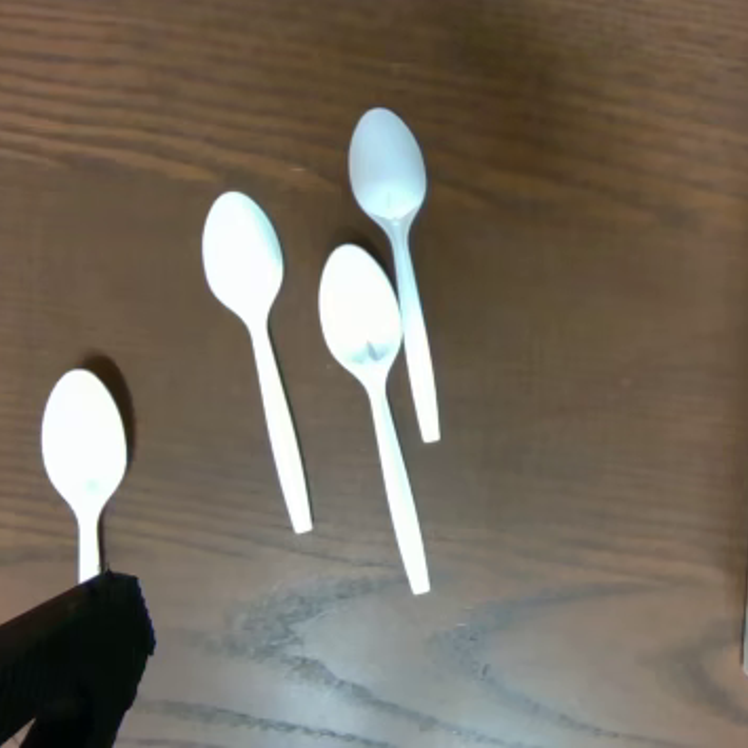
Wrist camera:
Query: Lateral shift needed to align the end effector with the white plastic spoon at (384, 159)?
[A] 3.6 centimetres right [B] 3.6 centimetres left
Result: [B]
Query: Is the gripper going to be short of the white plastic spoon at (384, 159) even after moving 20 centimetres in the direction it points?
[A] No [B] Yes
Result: [B]
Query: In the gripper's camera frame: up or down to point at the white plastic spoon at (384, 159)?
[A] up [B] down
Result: [A]
